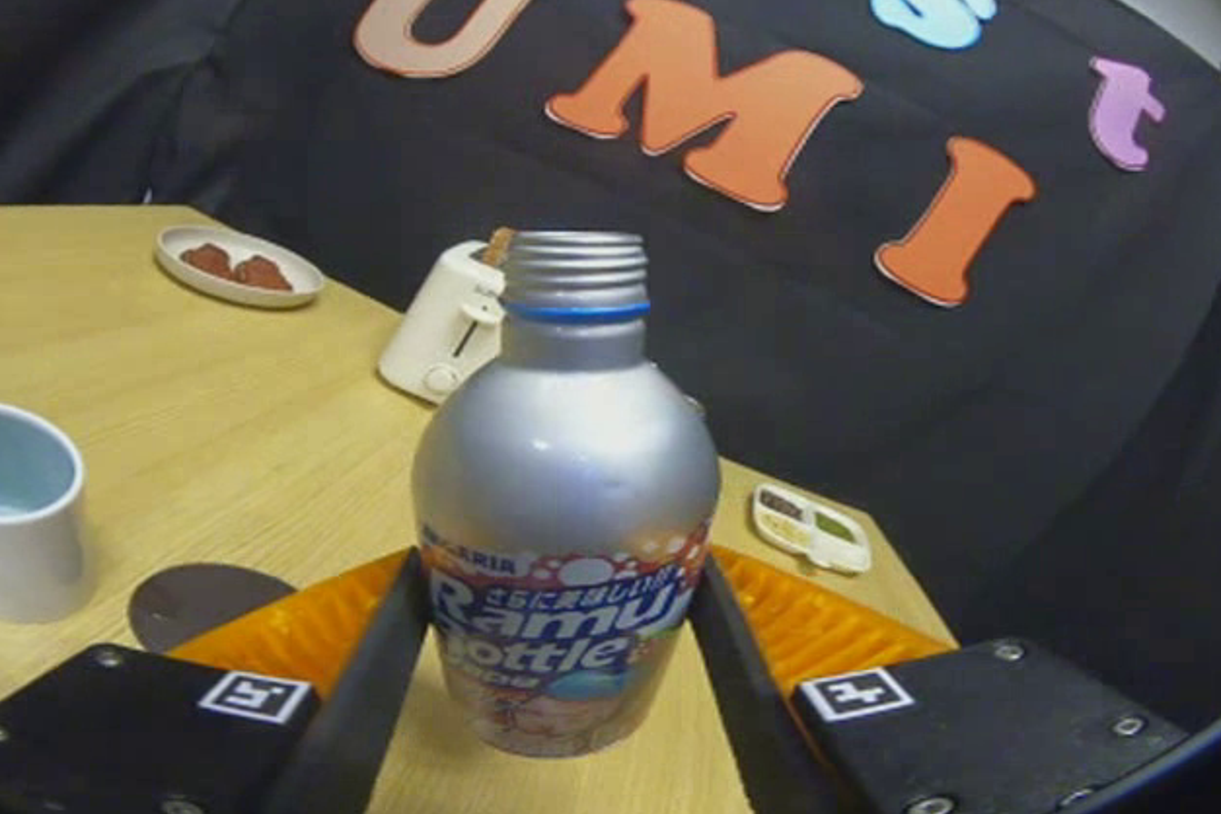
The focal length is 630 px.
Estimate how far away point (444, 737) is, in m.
0.21
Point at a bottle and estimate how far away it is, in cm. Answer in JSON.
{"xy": [563, 487], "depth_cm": 10.6}
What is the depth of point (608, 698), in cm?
12.2
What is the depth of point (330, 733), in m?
0.07
